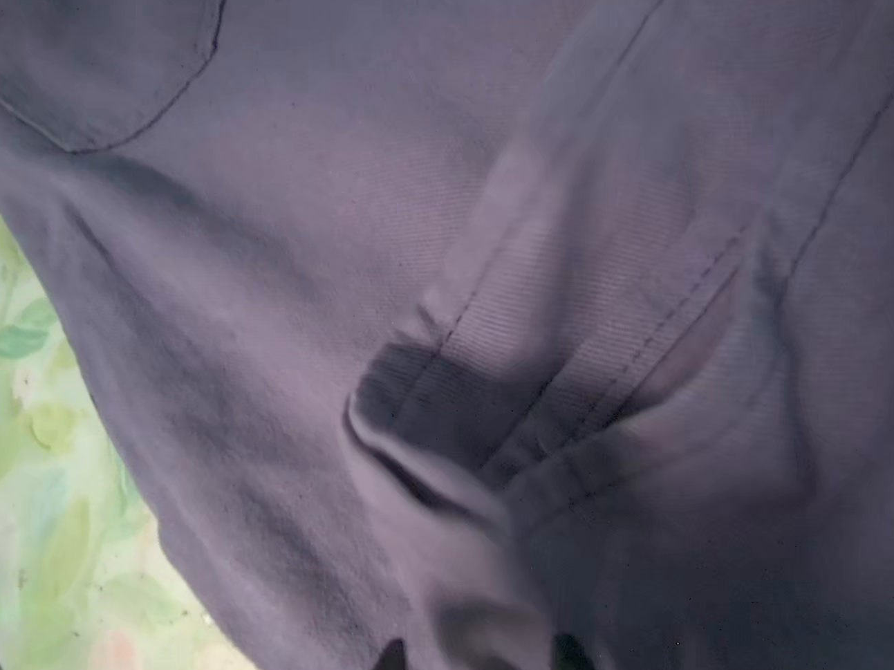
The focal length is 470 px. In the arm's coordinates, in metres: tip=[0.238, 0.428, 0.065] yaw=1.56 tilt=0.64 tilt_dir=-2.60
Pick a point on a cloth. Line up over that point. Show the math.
Cloth: pixel (682, 238)
Where the gripper would land: (512, 600)
Gap right in the picture: about 0.044 m
Gap up in the picture: about 0.086 m
Picture right, in the arm's axes = (cos(yaw), sin(yaw)) = (cos(1.56), sin(1.56)) = (0.011, 1.000)
Picture up, in the arm's axes = (-sin(yaw), cos(yaw)) = (-1.000, 0.011)
Move = gap right * picture right + gap up * picture up = 0.044 * (0.011, 1.000) + 0.086 * (-1.000, 0.011) = (-0.086, 0.045) m
New position = tip + move = (0.238, 0.428) + (-0.086, 0.045) = (0.152, 0.473) m
Length of the move = sqrt((-0.086)^2 + 0.045^2) = 0.097 m
Lined up before the move (within 0.02 m)? 0.097 >= 0.02, so no
